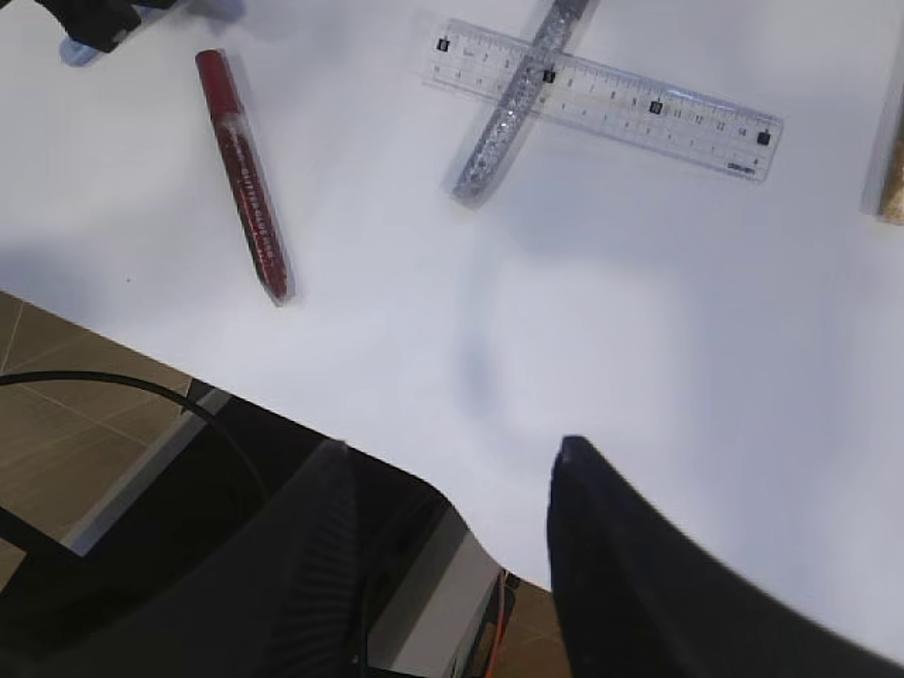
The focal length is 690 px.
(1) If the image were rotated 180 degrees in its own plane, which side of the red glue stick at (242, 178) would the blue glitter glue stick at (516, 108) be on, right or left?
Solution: left
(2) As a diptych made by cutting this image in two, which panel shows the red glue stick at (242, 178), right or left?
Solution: left
